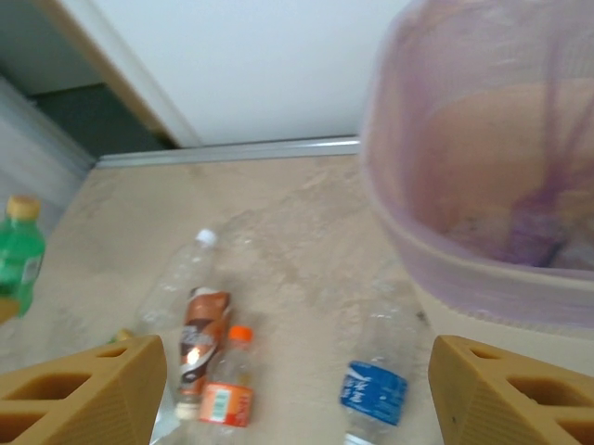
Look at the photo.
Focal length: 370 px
<question>To crop away whatever lies beyond the green bottle at [21, 238], on the side opposite the orange cap at [239, 333], which edge of the image would you trim, right or left?</question>
<answer>left</answer>
<question>If you cropped inward from the right edge of this photo, which would be cut off first, the brown-label bottle at [209, 306] or the green bottle at [21, 238]?</question>
<answer>the brown-label bottle</answer>
